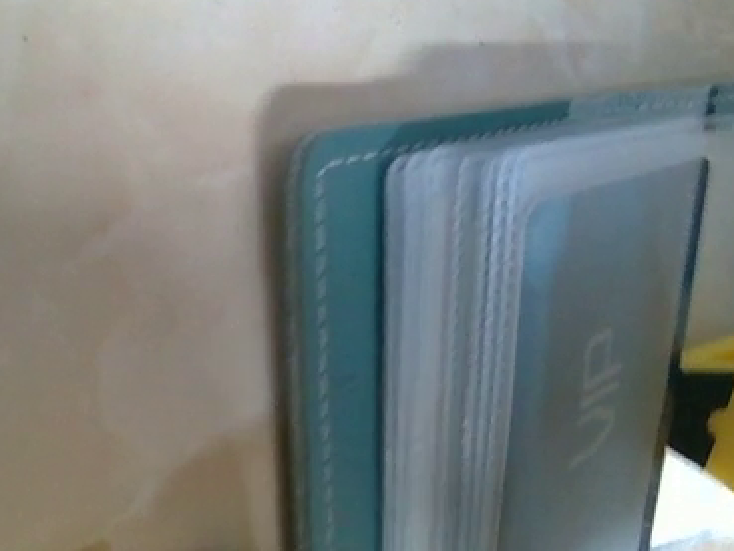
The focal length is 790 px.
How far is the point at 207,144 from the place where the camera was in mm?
81

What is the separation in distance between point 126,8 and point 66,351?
0.03 meters

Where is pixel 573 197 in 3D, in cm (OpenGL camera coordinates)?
(2.5, 1.0, -10.3)

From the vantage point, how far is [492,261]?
0.302 feet

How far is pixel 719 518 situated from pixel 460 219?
0.18m

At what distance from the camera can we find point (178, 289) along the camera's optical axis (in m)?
0.08

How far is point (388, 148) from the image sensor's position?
93 mm

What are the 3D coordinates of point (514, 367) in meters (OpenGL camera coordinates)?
(0.018, -0.011, -0.099)

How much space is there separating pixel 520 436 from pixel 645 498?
55 millimetres

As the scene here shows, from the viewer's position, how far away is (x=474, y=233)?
91mm

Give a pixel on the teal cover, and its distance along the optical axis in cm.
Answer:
(335, 367), 9.2 cm

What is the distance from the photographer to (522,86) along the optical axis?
124 mm

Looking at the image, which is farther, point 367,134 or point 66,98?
point 367,134

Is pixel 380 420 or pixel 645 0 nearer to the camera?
pixel 380 420

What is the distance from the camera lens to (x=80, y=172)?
2.79 inches

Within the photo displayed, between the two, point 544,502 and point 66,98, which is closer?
point 66,98

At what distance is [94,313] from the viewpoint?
74 millimetres

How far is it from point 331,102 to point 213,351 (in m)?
0.03
